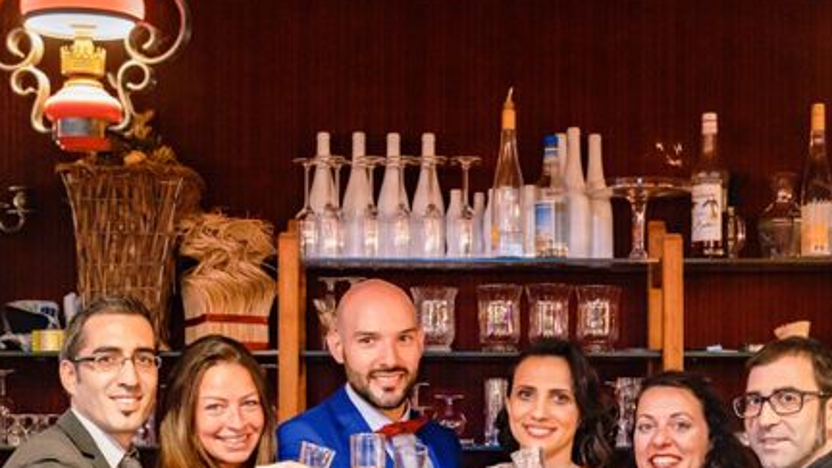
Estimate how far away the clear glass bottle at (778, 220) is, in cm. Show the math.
Opposite edges: (778, 172), (778, 259)
True size ≈ 29.7 cm
Size in the image = 259 - 172 = 87 px
Focal length ≈ 1380 px
Depth = focal length · true size / size in the image = 1380 · 29.7 / 87 = 471.1 cm
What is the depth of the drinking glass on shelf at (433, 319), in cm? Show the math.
Opposite edges: (433, 285), (433, 352)
True size ≈ 22.1 cm
Size in the image = 352 - 285 = 67 px
Depth = focal length · true size / size in the image = 1380 · 22.1 / 67 = 455.2 cm
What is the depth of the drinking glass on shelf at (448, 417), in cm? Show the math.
Opposite edges: (456, 393), (457, 436)
True size ≈ 14.4 cm
Size in the image = √((457 - 456)² + (436 - 393)²) = 43 px
Depth = focal length · true size / size in the image = 1380 · 14.4 / 43 = 462.1 cm
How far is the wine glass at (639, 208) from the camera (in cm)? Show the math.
Opposite edges: (643, 176), (643, 260)
True size ≈ 28.7 cm
Size in the image = 260 - 176 = 84 px
Depth = focal length · true size / size in the image = 1380 · 28.7 / 84 = 471.5 cm
